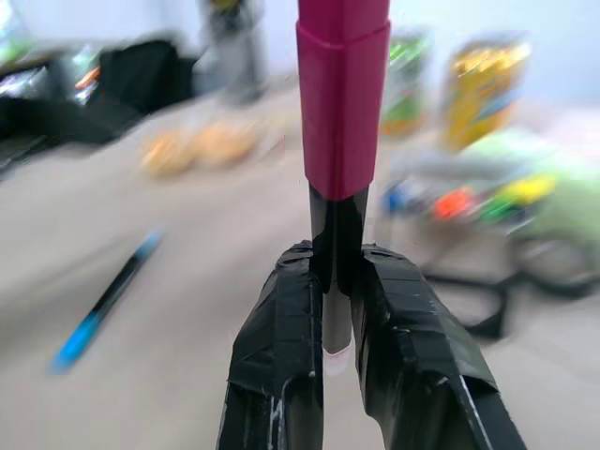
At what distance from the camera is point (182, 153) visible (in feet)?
1.431

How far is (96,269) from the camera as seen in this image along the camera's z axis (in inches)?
13.07

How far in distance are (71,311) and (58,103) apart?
19.1cm

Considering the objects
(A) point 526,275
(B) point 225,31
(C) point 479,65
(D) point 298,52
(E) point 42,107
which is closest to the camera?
(D) point 298,52

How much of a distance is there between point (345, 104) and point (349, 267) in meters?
0.037

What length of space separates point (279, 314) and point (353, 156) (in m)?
0.031

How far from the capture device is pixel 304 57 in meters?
0.060

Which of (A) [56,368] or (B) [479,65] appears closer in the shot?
(A) [56,368]

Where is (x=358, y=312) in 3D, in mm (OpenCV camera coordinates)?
(14, 19, 81)

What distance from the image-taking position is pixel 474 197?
284mm

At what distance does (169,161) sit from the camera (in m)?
0.438

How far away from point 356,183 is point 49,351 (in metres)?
0.289

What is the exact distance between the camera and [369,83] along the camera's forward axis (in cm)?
6.1

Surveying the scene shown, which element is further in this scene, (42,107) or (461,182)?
(461,182)

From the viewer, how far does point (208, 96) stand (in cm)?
63.7

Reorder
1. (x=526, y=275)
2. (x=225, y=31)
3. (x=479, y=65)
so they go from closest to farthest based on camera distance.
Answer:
(x=526, y=275)
(x=479, y=65)
(x=225, y=31)

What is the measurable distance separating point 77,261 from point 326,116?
0.357 metres

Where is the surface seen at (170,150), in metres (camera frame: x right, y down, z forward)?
(-0.151, -0.088, 0.442)

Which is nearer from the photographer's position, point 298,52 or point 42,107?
point 298,52

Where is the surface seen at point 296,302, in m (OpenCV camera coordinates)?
(0.000, 0.015, 0.069)

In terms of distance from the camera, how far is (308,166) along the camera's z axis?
7.3 centimetres

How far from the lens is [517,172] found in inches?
11.13

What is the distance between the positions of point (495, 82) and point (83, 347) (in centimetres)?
40.3
